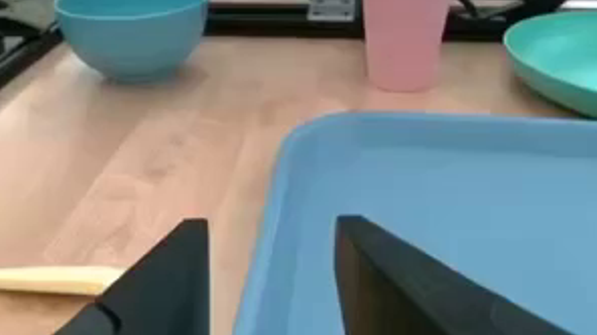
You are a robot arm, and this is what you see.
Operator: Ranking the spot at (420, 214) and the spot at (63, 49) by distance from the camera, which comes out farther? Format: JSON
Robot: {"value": "spot at (63, 49)"}
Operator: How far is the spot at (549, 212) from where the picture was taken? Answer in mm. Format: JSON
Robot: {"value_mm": 425}
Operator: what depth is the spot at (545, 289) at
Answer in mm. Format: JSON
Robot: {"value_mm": 362}
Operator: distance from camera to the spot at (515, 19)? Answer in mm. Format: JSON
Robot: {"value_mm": 709}
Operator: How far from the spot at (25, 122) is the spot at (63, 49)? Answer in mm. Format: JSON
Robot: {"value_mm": 190}
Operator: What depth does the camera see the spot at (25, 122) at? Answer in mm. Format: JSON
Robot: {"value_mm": 529}
